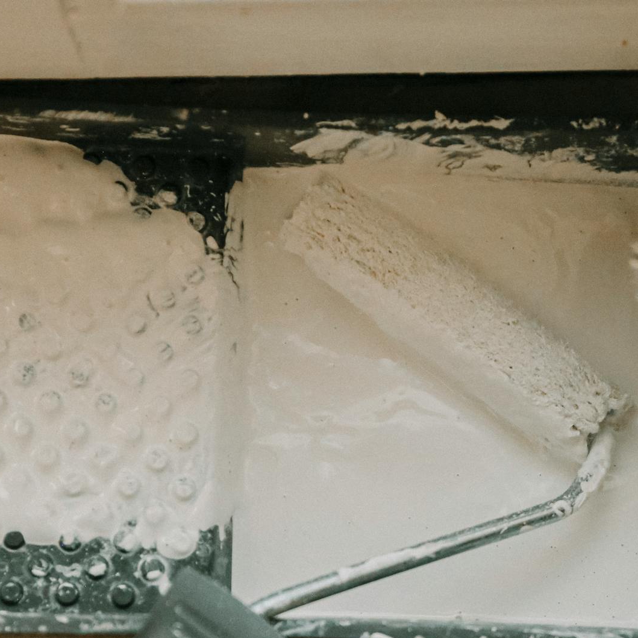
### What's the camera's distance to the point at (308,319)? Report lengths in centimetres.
44.5 centimetres

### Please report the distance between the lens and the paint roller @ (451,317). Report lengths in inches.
16.9 inches

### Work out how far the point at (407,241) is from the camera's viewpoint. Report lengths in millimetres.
436 millimetres

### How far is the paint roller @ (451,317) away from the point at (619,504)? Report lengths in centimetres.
7.1 centimetres

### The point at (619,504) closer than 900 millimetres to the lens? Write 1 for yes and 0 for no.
1

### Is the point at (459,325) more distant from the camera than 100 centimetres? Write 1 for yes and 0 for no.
0

